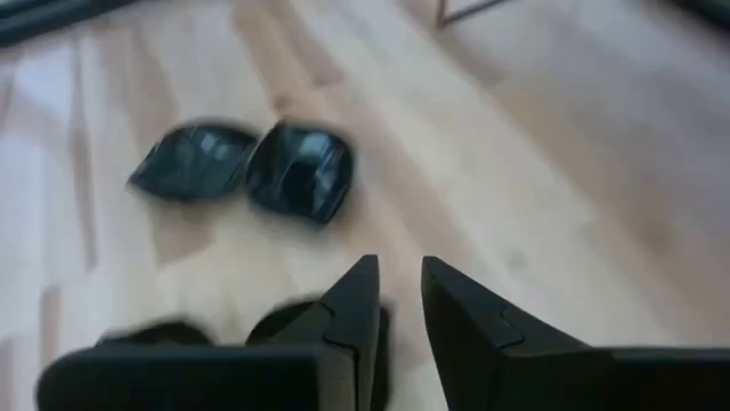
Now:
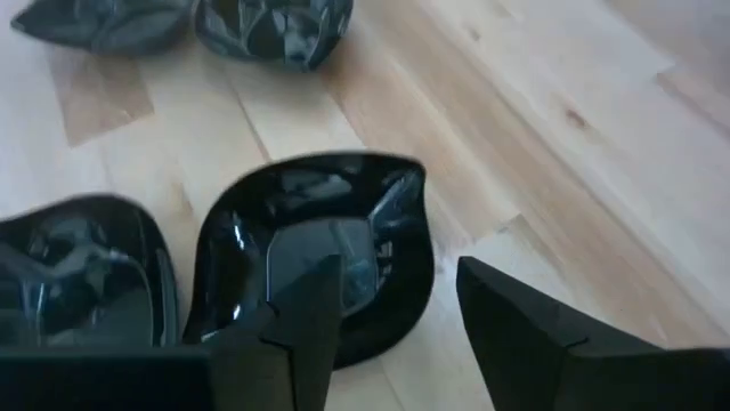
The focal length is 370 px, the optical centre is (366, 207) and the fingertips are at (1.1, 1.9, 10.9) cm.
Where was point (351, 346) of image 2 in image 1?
out of view
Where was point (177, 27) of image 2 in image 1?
[234, 181]
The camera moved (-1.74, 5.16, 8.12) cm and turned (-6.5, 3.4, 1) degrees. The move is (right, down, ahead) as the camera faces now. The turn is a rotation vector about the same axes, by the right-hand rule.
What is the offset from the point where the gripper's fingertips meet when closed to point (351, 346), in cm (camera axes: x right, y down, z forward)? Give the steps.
In image 1: out of view, so can't triangulate
Estimated depth ≈ 13.2 cm
Right of the camera = (x − centre x) × depth / focal length = (351 − 366) × 13.2 / 370 = -0.5 cm
Down from the camera = (y − centre y) × depth / focal length = (346 − 207) × 13.2 / 370 = 5.0 cm
From the fingertips = (right, down, depth) − fingertips = (-0.5, 5.0, 13.2) − (1.1, 1.9, 10.9) = (-1.6, 3.1, 2.3) cm
Between the fingers? no
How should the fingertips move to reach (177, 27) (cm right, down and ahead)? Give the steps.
In image 1: (234, 181)
Lens distortion: small
With the camera's turn undone = (234, 181) rotated by (6.5, -3.4, -1) degrees = (206, 140)
Shift in y = 140 − 27 = 113 px
Pixels from centre = 140 − 207 = -67 px
Depth = (focal length × move down − pixels from centre × move ahead) / shift = (370 × 5.16 − (-67) × 8.12) / 113 = (1909.2 − (-544.04)) / 113 = 2453.24 / 113 = 21.7 cm
Right of the camera = (x − centre x) × depth / focal length = (177 − 366) × 21.7 / 370 = -11.1 cm
Down from the camera = (y − centre y) × depth / focal length = (27 − 207) × 21.7 / 370 = -10.6 cm
From the fingertips = (right, down, depth) − fingertips = (-11.1, -10.6, 21.7) − (1.1, 1.9, 10.9) = (-12.2, -12.5, 10.8) cm
Between the fingers? no
